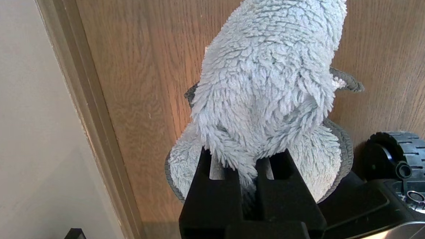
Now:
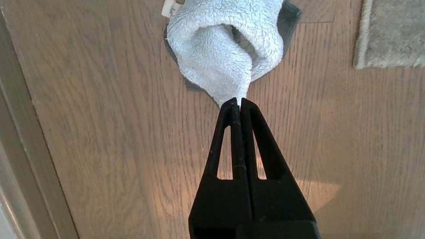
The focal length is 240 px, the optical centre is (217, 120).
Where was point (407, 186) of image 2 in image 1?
[369, 51]
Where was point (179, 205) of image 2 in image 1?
[184, 72]
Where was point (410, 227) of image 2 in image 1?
[372, 93]
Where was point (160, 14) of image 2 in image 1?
out of view
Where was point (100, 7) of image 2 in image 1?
out of view
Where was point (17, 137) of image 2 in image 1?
out of view
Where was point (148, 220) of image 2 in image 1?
[160, 87]
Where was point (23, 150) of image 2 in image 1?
[64, 8]
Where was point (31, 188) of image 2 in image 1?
[71, 41]
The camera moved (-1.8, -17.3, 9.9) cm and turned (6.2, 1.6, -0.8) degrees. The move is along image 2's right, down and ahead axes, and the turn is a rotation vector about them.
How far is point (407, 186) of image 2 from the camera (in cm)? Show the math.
Same point in image 1: (369, 51)
Lens distortion: small
Without the rotation = (369, 51) rotated by (-6.2, -1.6, 0.8) degrees = (357, 81)
Shift in y = 81 - 186 = -105 px
Pixels from centre = 81 - 120 = -39 px
Depth = (focal length * move down - pixels from centre * move ahead) / shift = (240 * (-17.3) - (-39) * 9.9) / (-105) = (-4152 - (-386.1)) / (-105) = -3765.9 / (-105) = 35.9 cm
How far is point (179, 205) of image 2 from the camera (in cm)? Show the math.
Same point in image 1: (184, 72)
Lens distortion: small
Without the rotation = (184, 72) rotated by (-6.2, -1.6, 0.8) degrees = (178, 98)
Shift in y = 98 - 205 = -107 px
Pixels from centre = 98 - 120 = -22 px
Depth = (focal length * move down - pixels from centre * move ahead) / shift = (240 * (-17.3) - (-22) * 9.9) / (-107) = (-4152 - (-217.8)) / (-107) = -3934.2 / (-107) = 36.8 cm
